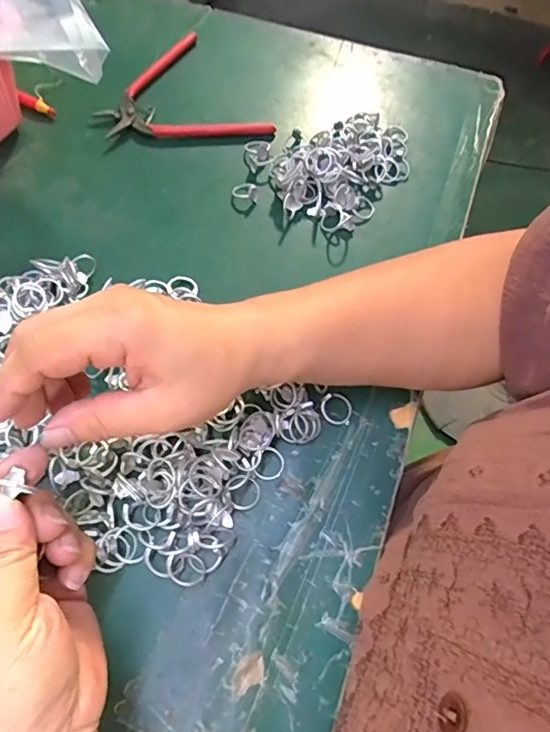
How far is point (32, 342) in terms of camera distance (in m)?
0.200

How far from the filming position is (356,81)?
441 mm

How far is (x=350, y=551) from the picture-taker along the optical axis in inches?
11.08

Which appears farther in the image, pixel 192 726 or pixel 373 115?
pixel 373 115

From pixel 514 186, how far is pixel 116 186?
1246mm

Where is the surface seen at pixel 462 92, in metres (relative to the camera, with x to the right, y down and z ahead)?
(0.171, -0.249, 0.452)

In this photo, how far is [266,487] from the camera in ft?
0.967

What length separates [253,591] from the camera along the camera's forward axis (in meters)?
0.270

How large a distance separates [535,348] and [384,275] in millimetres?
90

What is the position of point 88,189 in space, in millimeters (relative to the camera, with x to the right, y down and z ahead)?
(-147, -140, 392)

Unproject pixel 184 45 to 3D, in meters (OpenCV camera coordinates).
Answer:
(-0.082, -0.293, 0.453)

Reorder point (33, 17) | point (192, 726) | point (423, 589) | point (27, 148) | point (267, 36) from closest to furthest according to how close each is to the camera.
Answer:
point (423, 589) < point (192, 726) < point (33, 17) < point (27, 148) < point (267, 36)

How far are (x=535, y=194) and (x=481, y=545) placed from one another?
4.599 ft

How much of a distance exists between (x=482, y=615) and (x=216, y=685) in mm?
145

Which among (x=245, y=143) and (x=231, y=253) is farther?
(x=245, y=143)

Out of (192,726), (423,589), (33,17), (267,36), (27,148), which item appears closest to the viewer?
(423,589)

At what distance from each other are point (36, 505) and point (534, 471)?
0.693ft

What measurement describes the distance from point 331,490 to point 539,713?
152 millimetres

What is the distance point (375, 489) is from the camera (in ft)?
0.973

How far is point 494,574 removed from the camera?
0.189 m

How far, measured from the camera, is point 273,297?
0.864ft

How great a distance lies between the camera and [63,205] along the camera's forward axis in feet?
1.265

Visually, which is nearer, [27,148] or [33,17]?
[33,17]
